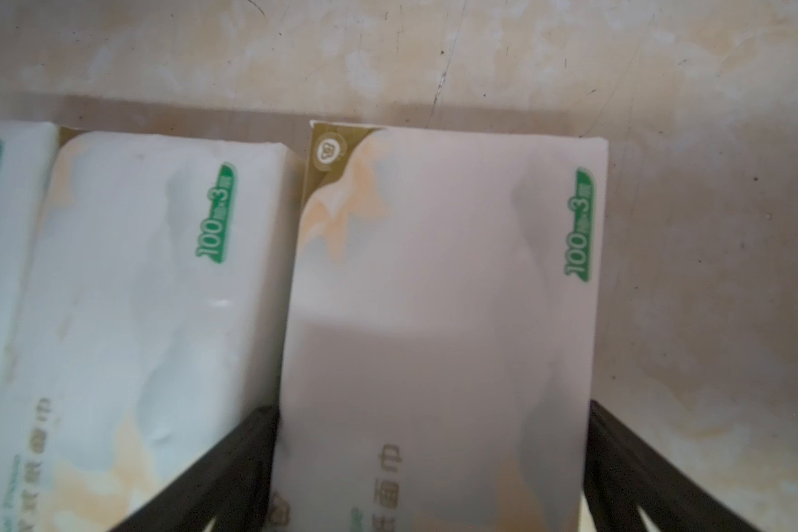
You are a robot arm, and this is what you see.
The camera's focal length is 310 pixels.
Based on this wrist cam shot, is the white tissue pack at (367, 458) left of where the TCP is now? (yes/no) Yes
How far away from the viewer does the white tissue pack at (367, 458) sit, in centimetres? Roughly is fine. 8 centimetres
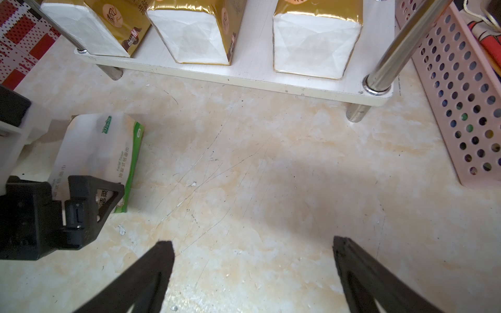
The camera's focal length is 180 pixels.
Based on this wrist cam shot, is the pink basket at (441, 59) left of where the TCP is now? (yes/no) No
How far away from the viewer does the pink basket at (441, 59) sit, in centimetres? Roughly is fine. 24 centimetres
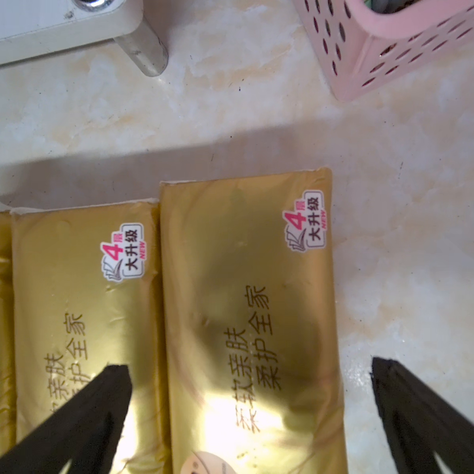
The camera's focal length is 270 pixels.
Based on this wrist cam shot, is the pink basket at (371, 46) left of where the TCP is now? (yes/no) No
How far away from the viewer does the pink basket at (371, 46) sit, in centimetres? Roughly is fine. 13 centimetres
